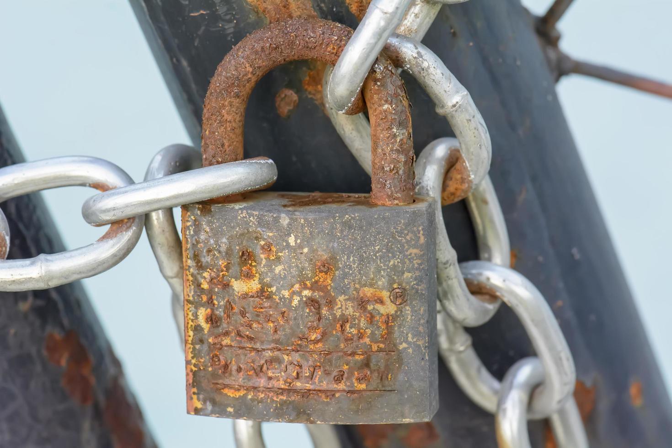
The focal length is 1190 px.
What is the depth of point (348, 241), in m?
0.235
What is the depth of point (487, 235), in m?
0.261
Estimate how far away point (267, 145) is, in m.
0.248
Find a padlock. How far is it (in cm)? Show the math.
Location: (310, 267)
Edge pixels: (296, 22), (320, 422)
Apparent size = √((320 − 296)² + (422 − 22)²) = 401 px
Actual size ≈ 8.0 cm
Depth = focal length × actual size / apparent size = 1190 × 8.0 / 401 = 23.7 cm
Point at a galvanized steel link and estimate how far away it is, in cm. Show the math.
Location: (180, 189)
Edge pixels: (82, 212), (275, 168)
Apparent size = √((275 − 82)² + (212 − 168)²) = 198 px
Actual size ≈ 3.8 cm
Depth = focal length × actual size / apparent size = 1190 × 3.8 / 198 = 22.8 cm
